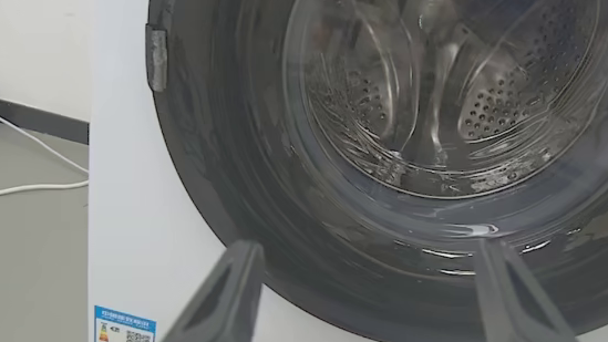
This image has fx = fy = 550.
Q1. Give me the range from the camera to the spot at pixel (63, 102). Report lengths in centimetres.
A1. 118.6 cm

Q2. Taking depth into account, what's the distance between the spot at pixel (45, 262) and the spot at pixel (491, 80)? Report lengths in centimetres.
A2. 73.0 cm

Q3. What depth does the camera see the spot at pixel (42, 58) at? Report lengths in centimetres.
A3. 114.9 cm

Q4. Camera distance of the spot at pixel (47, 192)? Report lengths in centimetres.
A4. 105.4 cm

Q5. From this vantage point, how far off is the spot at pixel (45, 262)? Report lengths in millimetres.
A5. 880 mm

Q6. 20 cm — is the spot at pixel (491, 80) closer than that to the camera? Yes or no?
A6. no

